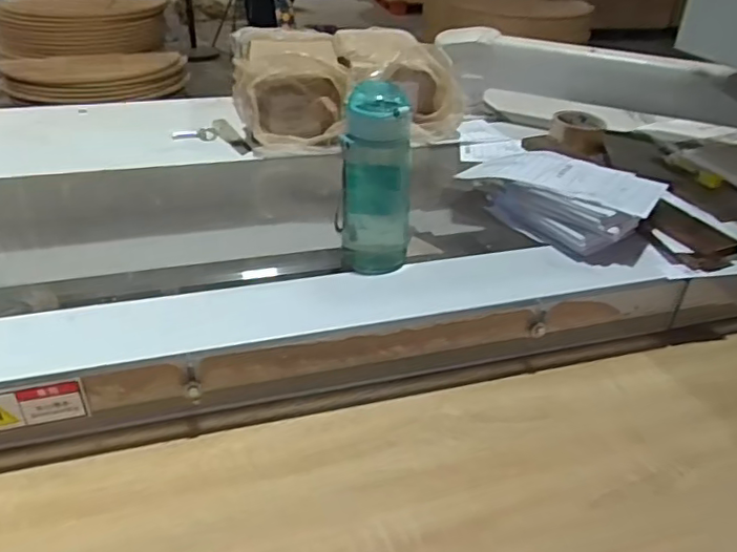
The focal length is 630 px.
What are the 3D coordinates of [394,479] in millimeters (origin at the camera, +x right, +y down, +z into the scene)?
(24, 191, 594)

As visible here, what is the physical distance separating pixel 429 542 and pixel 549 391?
0.235 m

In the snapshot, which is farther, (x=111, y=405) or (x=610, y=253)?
(x=610, y=253)

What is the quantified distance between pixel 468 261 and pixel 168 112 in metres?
0.638

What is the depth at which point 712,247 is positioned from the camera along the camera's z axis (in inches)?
28.51

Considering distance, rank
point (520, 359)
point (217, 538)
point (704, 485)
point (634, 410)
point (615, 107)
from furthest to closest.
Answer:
1. point (615, 107)
2. point (520, 359)
3. point (634, 410)
4. point (704, 485)
5. point (217, 538)

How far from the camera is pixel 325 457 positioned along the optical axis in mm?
612

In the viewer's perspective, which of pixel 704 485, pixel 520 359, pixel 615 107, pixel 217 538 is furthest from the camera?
pixel 615 107

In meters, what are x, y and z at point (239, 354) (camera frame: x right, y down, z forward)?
(-0.125, 0.076, 0.612)

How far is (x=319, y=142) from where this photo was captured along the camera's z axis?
38.19 inches

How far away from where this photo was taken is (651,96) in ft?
3.406

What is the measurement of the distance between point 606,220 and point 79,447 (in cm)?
59.7

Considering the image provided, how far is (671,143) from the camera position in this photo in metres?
1.005

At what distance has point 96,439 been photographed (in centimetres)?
61.8

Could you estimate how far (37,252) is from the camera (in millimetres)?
855

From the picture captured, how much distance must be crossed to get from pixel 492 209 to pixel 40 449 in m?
0.593

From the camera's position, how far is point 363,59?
99.5cm

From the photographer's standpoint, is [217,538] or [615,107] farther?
[615,107]

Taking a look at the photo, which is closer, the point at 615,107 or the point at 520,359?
the point at 520,359

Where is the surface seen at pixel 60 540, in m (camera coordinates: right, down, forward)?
(-0.256, 0.220, 0.524)

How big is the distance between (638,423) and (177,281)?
509 millimetres

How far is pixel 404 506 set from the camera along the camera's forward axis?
1.876 ft

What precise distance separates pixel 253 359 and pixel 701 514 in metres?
0.440
